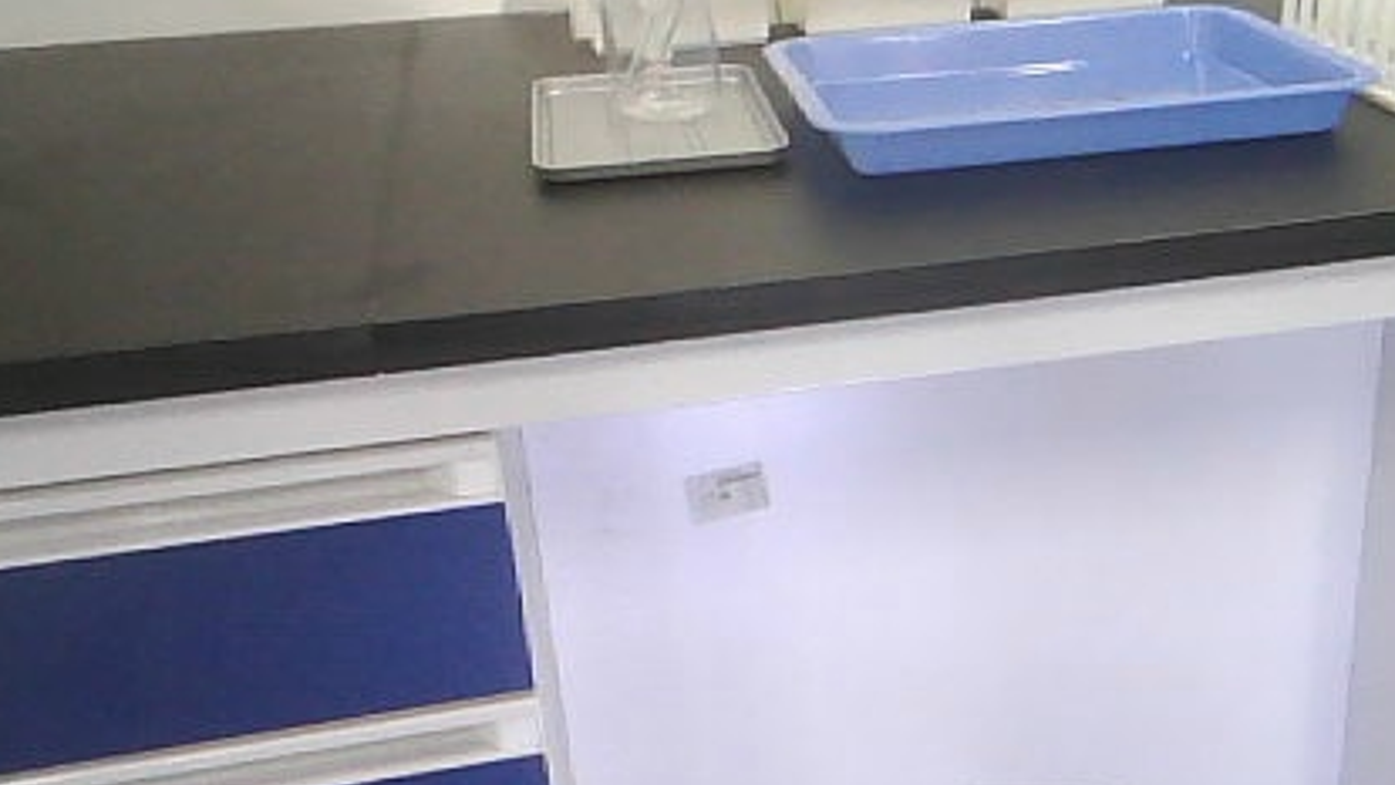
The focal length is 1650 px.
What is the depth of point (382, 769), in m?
0.846
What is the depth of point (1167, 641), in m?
1.373
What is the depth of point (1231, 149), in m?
0.932
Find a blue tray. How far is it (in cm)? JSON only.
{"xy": [972, 85], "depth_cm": 108.9}
